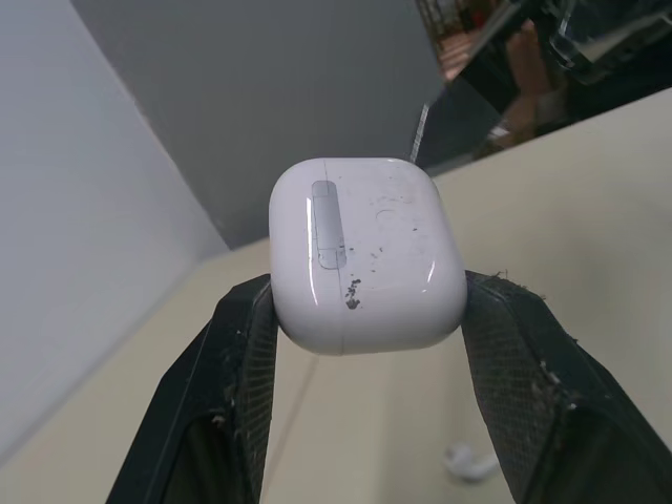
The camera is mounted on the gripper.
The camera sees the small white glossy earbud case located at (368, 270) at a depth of 8.5 centimeters.
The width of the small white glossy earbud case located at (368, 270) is 4.1 centimeters.
